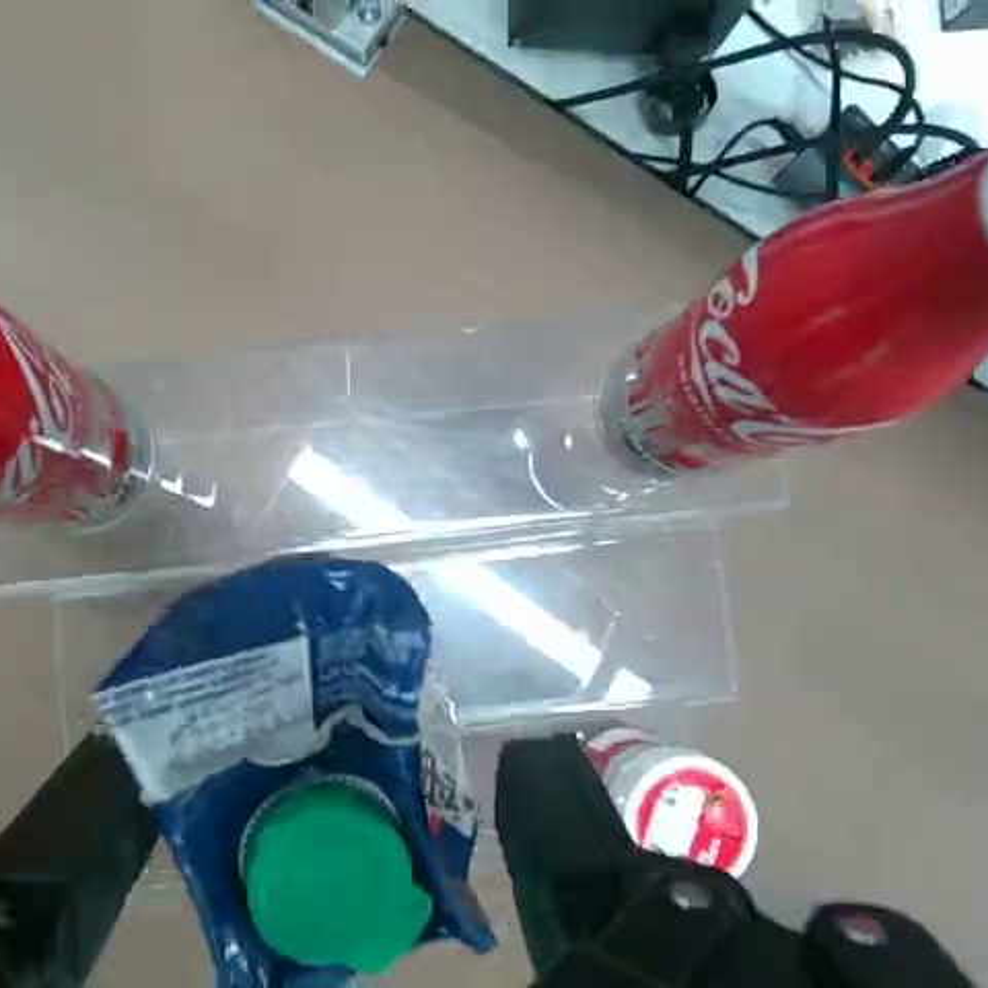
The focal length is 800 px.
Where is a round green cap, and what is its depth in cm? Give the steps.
Pixel: (322, 886)
Edge pixels: (252, 921), (407, 844)
Size in pixels = √((407 − 252)² + (921 − 844)²) = 173 px
Actual size ≈ 3.0 cm
Depth = focal length × actual size ÷ size in pixels = 800 × 3.0 ÷ 173 = 13.9 cm
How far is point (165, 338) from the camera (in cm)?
43.3
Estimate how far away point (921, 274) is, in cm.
14.1
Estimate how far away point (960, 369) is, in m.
0.156
